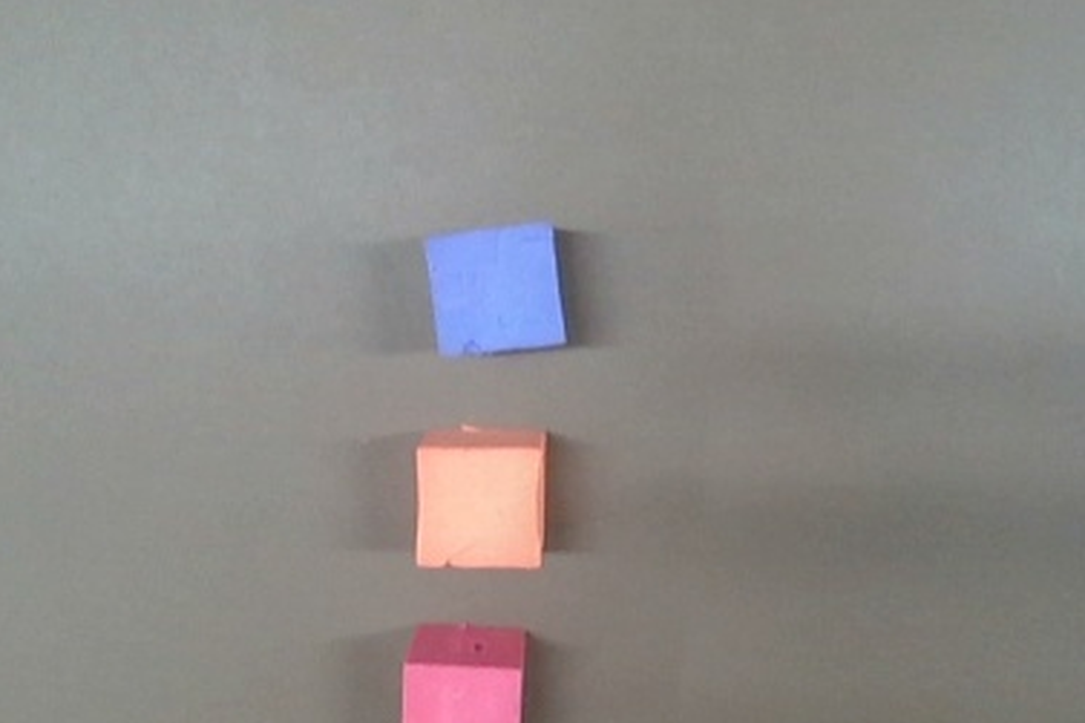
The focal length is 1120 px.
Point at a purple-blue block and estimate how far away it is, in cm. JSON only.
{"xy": [493, 272], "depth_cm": 53.7}
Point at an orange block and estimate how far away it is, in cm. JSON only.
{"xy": [482, 473], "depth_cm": 54.5}
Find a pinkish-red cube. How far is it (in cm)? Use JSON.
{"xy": [461, 675], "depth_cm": 56.3}
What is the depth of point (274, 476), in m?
0.607
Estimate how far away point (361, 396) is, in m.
0.602
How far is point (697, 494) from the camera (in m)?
0.612
